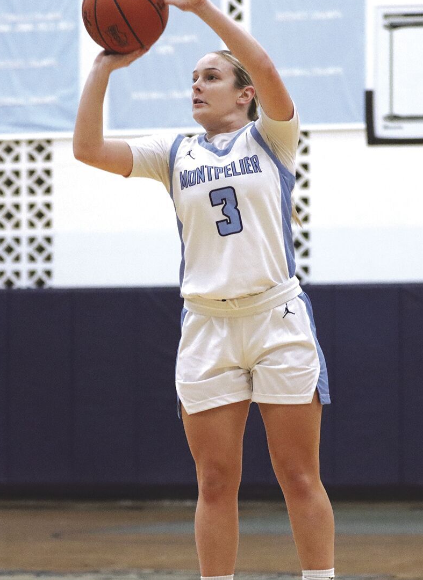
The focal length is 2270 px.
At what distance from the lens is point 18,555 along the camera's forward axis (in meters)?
11.6

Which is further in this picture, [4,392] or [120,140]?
[4,392]

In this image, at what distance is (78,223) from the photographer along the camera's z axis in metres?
17.7

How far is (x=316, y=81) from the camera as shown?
16.9m

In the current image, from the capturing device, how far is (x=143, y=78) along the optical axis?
17475 millimetres

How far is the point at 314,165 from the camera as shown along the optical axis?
17.2 m

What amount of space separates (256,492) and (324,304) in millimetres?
1518

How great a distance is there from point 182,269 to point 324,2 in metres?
10.2

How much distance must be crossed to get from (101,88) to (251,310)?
0.79 metres

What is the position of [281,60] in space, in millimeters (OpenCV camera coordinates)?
(524, -1720, 17006)

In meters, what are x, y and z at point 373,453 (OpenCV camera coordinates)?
(1.17, 1.18, 16.38)

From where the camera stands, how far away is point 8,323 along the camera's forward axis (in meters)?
17.2

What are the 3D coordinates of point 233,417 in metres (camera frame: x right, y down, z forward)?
(0.06, 0.37, 6.66)

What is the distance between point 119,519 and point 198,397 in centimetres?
860

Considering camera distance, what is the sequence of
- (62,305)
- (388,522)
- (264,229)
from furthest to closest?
1. (62,305)
2. (388,522)
3. (264,229)

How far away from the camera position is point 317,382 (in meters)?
6.68

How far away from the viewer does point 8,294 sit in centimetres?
1716

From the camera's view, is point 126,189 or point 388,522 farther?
point 126,189

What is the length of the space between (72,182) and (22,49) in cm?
113

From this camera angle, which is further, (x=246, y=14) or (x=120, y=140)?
(x=246, y=14)

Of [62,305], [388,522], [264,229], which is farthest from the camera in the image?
[62,305]

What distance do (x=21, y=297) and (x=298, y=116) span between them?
10.4 m

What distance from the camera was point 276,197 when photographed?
6.74 metres
